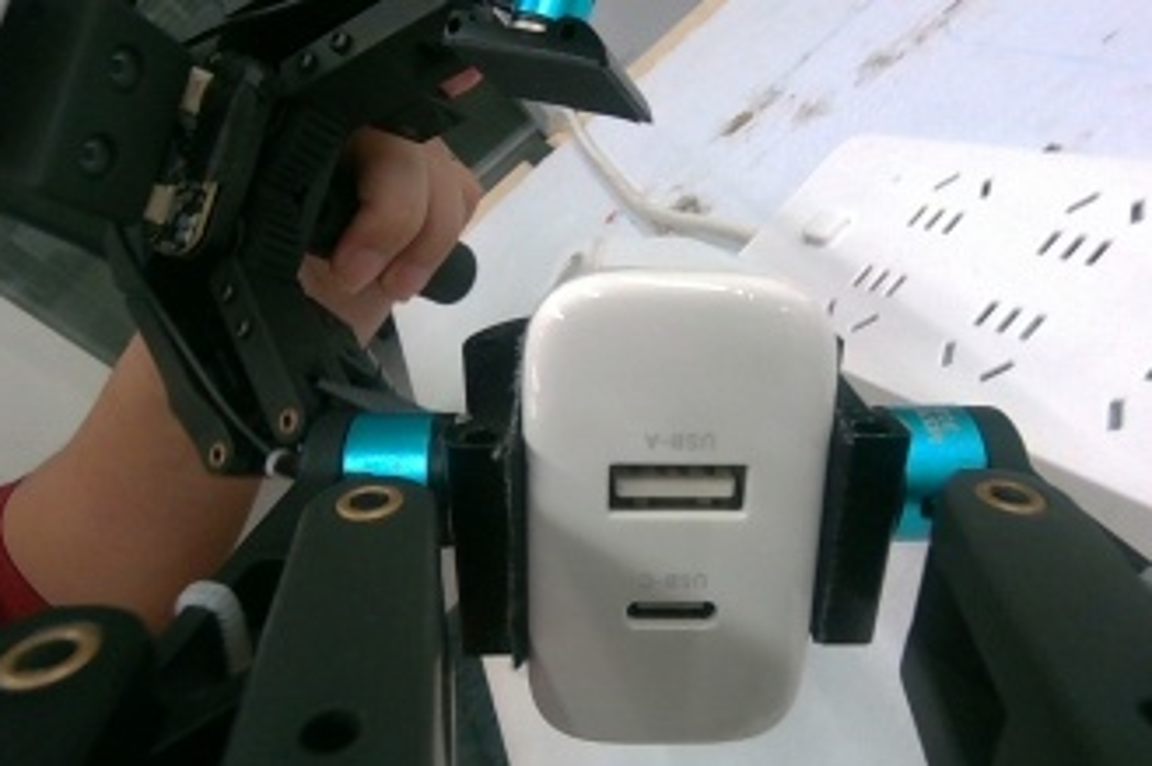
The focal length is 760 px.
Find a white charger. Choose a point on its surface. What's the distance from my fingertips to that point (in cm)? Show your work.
Where the fingertips would meet: pixel (643, 463), depth ≈ 11.2 cm
White charger: pixel (677, 526), depth ≈ 9.0 cm
Forward = object depth - fingertip depth = 9.0 - 11.2 = -2.2 cm
Right of the fingertips ≈ 0.2 cm
Down from the fingertips ≈ 0.6 cm
Straight-line distance = √(forward² + right² + down²) = √((-2.2)² + 0.2² + 0.6²) = 2.3 cm
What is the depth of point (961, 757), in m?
0.07
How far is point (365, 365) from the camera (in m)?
0.18
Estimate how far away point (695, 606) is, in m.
0.09
